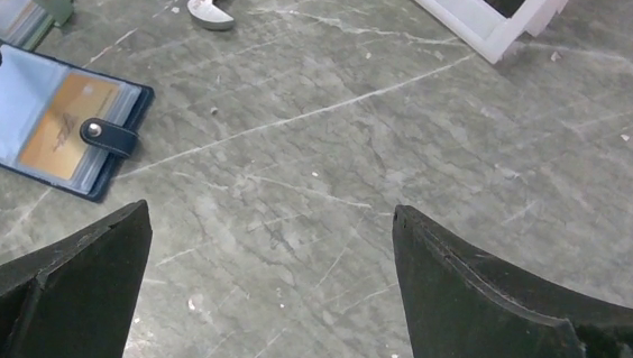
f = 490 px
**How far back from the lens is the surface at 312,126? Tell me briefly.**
Maybe 14.7 inches.

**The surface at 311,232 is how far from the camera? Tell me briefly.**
About 13.7 inches.

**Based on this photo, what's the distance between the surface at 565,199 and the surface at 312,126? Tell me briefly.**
Just about 7.2 inches.

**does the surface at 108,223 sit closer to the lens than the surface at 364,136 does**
yes

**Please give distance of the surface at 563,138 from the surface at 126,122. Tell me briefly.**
My estimate is 13.0 inches.

